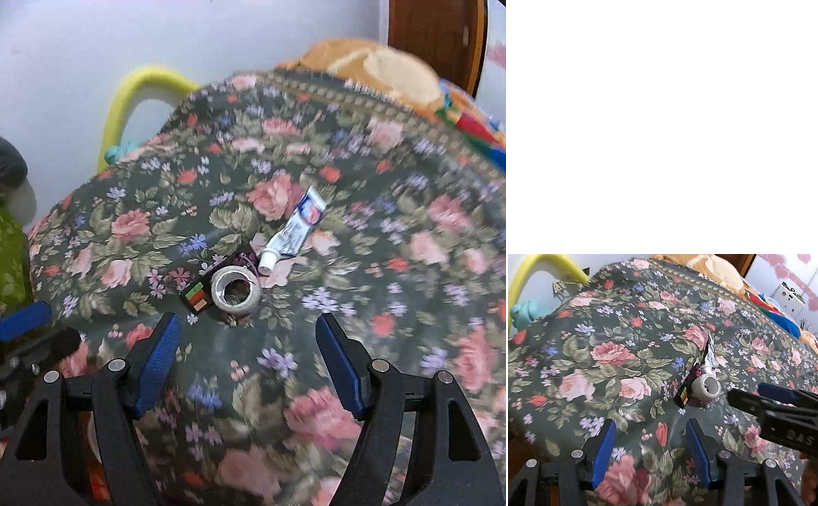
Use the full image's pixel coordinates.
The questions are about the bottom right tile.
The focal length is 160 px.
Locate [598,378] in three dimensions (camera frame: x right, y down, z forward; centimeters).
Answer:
(-7.3, -0.2, 17.4)

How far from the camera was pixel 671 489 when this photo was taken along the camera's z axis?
0.494 feet

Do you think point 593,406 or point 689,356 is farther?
point 689,356

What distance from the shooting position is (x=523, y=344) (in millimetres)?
172

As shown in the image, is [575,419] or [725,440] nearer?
[575,419]

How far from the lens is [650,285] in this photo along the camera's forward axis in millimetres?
363

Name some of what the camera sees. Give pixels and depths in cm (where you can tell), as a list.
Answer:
- wrapper (684,393): 21.9 cm
- yellow foam tube (516,280)

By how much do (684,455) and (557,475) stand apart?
15.2cm

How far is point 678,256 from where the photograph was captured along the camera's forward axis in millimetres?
461

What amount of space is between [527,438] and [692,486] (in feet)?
0.651

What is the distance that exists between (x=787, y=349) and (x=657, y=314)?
0.391 m

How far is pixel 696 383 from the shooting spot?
218mm

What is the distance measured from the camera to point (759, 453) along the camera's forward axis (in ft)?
0.660

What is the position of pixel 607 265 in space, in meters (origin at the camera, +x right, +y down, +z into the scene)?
(-0.138, -0.300, 0.329)

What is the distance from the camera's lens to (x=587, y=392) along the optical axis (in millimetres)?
161

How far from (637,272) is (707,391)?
1.173 feet

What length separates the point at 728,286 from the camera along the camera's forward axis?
454mm

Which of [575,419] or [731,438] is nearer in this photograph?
[575,419]
